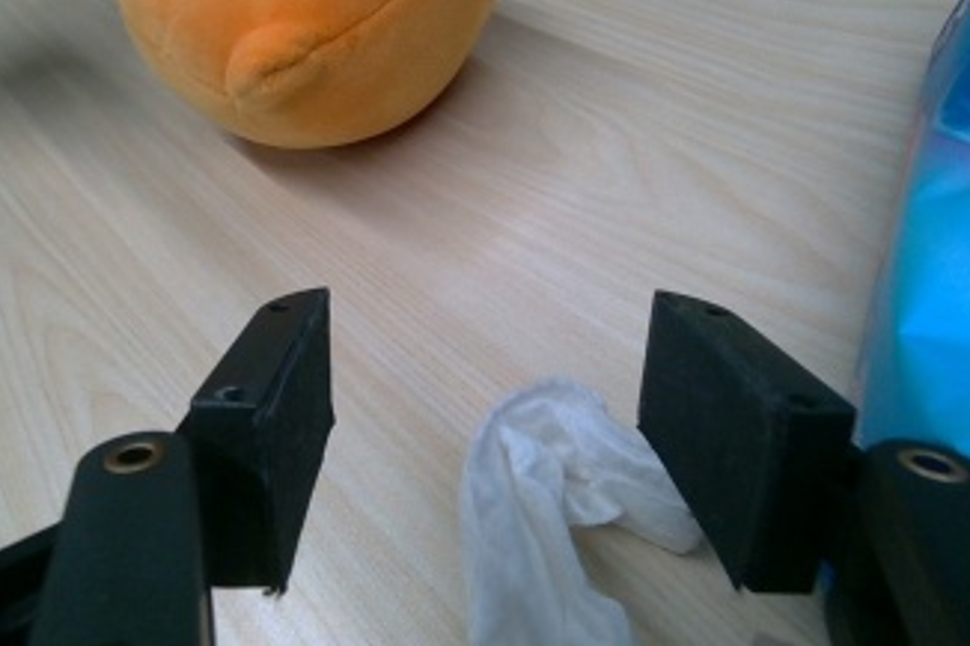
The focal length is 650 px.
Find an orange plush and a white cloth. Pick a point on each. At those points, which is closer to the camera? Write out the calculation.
Orange plush: pixel (304, 28), depth ≈ 18.0 cm
White cloth: pixel (563, 471), depth ≈ 13.8 cm
Depths: 13.8 < 18.0
Closer to the camera: white cloth
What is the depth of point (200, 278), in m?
0.225
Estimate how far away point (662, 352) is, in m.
0.097
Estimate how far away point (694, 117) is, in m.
0.222
